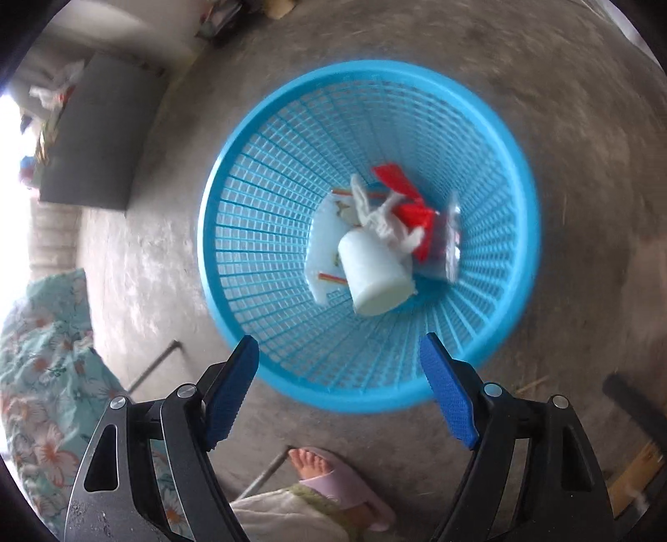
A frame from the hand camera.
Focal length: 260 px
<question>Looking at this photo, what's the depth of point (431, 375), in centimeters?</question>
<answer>9.8 centimeters</answer>
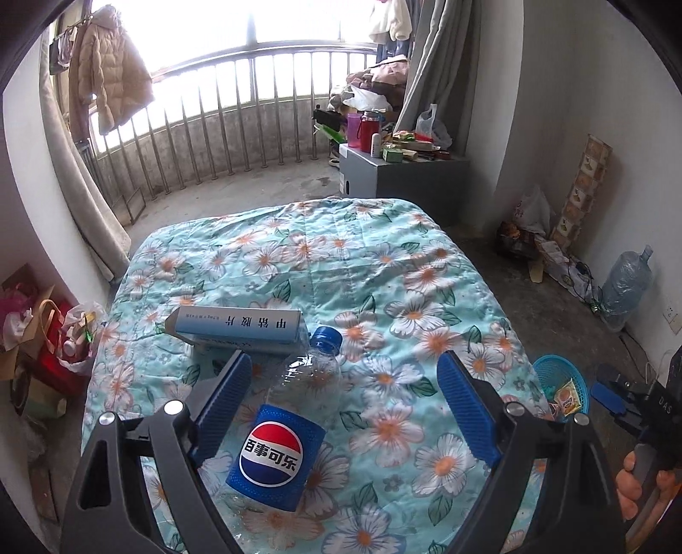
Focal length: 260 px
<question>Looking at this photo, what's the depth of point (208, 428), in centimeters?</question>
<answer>6.7 centimeters</answer>
